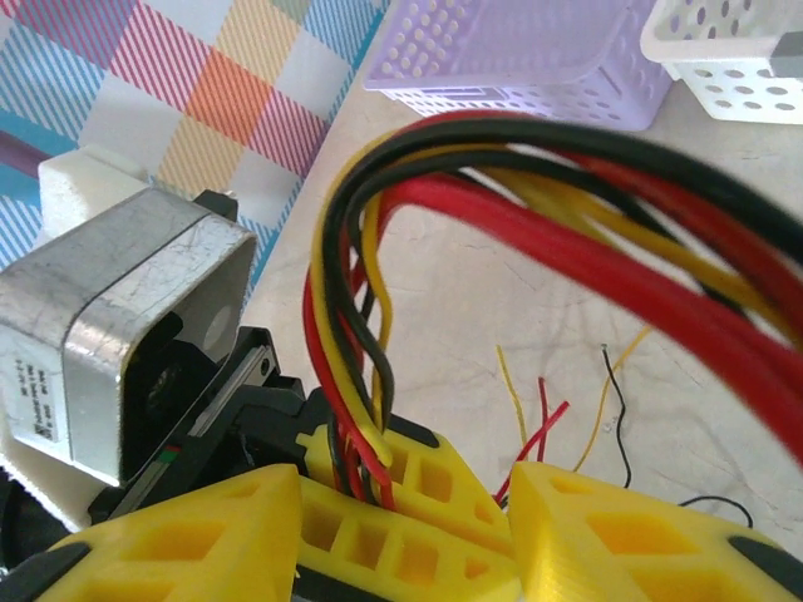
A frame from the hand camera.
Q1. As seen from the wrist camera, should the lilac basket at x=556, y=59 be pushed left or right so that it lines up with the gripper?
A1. Left.

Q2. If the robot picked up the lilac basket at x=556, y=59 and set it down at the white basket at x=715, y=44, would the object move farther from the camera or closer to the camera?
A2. Closer.

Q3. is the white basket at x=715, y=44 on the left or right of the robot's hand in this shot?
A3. Right.

